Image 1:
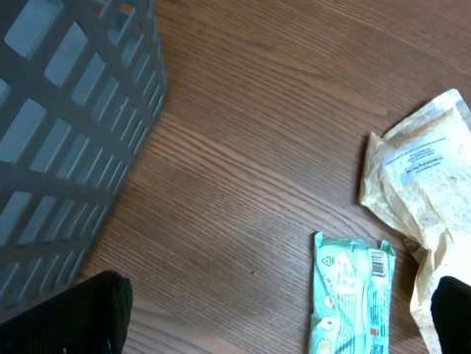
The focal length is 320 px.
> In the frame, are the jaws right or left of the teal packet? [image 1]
left
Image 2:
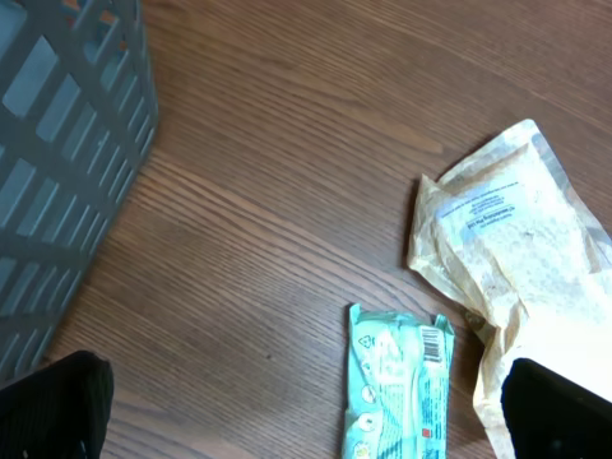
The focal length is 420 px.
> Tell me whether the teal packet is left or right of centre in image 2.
right
